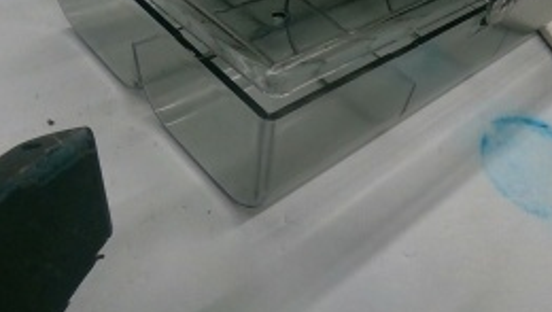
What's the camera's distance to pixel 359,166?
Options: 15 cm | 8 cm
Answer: 15 cm
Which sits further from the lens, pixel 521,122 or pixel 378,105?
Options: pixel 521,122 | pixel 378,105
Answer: pixel 521,122
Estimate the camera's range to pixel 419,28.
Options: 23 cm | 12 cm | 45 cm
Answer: 12 cm
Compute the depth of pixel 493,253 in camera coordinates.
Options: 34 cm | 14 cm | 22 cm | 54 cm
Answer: 14 cm
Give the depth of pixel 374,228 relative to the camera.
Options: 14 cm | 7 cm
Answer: 14 cm
